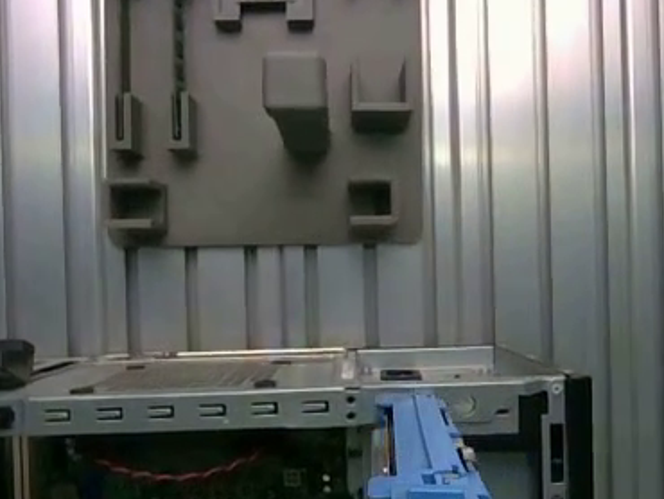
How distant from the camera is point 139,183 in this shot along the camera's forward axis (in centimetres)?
44.0

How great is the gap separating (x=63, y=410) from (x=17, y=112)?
0.261 meters

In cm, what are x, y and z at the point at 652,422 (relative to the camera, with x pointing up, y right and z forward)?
(-11.9, 22.1, 46.9)

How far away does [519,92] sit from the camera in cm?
48.2

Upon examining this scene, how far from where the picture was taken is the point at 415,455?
17.0 cm

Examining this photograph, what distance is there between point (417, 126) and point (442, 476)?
35.5cm

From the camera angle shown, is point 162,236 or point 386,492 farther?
point 162,236

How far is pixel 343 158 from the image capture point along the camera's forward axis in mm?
477

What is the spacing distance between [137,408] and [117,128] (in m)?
0.216

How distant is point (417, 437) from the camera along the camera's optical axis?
0.620 ft

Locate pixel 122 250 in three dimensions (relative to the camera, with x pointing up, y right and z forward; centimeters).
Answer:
(-0.1, -13.8, 48.3)

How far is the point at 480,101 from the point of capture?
0.486m

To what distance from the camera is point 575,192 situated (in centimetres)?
47.8

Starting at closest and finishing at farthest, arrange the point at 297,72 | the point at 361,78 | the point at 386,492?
1. the point at 386,492
2. the point at 297,72
3. the point at 361,78

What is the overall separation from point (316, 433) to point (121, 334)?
0.482 ft

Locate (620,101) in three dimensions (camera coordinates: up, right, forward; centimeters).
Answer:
(10.2, 19.8, 48.0)

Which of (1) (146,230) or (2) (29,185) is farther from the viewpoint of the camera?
(2) (29,185)

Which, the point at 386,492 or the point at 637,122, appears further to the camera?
the point at 637,122

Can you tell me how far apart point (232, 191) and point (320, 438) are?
0.172 metres

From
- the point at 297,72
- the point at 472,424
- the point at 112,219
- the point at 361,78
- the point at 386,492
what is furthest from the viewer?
the point at 361,78

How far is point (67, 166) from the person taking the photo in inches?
19.19

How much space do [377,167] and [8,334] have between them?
0.270 meters

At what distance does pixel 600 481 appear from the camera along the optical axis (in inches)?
18.42
